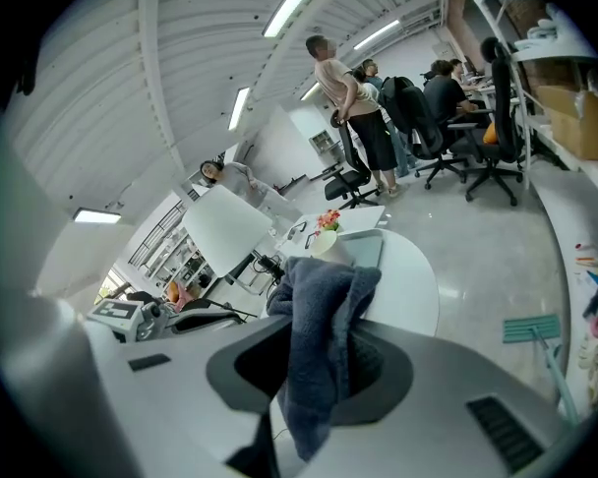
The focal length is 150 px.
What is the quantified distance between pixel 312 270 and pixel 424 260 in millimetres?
271

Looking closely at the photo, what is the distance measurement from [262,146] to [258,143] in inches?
6.79

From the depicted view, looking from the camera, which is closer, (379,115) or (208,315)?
(208,315)

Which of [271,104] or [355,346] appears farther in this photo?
[271,104]

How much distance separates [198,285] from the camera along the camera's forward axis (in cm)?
323.1

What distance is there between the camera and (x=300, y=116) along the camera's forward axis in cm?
365.8

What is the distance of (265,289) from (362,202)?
166.9 cm

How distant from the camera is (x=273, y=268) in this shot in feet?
1.486

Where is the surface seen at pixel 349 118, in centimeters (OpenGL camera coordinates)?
(45.4, 113.3, -111.1)

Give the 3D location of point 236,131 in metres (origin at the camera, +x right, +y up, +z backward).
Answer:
(-1.687, 2.834, -3.288)

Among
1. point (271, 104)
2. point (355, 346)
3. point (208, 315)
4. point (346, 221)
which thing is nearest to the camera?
point (355, 346)

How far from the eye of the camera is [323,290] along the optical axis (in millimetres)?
85

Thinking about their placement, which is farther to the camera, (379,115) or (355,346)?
(379,115)

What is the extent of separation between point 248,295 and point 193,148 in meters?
3.275

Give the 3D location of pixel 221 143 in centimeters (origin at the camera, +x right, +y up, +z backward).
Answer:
(-203.3, 247.7, -325.6)

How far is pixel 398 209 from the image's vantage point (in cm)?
126.9

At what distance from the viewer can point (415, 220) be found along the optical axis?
104.6 centimetres

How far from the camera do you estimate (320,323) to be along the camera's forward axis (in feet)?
0.251

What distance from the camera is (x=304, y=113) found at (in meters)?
3.694

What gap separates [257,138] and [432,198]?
5.129 metres

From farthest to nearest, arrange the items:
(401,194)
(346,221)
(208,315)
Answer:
(401,194) → (346,221) → (208,315)

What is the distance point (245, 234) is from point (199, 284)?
12.902ft

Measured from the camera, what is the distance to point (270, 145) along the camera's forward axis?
4.306 m
